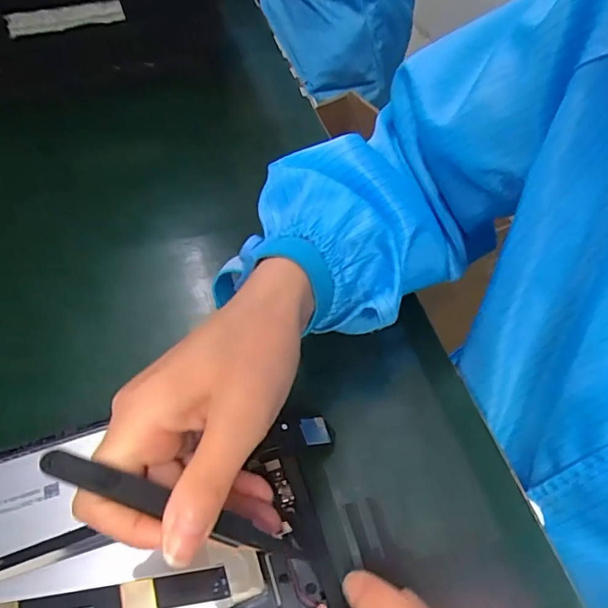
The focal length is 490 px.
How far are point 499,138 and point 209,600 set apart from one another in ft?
0.89

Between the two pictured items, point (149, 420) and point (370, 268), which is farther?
point (370, 268)

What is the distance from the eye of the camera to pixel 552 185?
0.793ft

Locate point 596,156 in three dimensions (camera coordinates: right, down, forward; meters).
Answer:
(0.136, -0.069, 0.228)

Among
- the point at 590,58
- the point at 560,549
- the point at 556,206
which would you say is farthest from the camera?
the point at 560,549

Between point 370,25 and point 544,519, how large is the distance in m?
0.84

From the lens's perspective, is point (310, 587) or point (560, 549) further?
point (560, 549)

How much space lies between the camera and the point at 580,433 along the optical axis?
24.5 cm

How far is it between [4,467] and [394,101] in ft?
1.03

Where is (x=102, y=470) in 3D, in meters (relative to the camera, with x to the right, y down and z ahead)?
(-0.075, 0.062, 0.181)

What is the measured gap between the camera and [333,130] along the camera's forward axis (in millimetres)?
850

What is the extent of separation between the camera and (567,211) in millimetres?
240

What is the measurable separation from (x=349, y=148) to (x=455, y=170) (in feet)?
0.22

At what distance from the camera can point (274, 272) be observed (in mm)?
240

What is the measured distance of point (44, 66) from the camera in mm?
523

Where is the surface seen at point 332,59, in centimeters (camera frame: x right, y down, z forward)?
(4.9, -42.8, 85.6)

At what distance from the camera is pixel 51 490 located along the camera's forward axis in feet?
0.86

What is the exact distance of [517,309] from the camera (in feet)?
0.88

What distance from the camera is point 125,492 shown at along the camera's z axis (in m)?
0.18

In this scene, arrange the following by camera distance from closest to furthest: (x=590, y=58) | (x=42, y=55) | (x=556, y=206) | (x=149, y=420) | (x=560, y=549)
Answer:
(x=149, y=420) < (x=590, y=58) < (x=556, y=206) < (x=560, y=549) < (x=42, y=55)

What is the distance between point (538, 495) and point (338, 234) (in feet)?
0.62

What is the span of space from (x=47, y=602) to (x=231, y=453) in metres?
0.13

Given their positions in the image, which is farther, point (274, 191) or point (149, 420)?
point (274, 191)
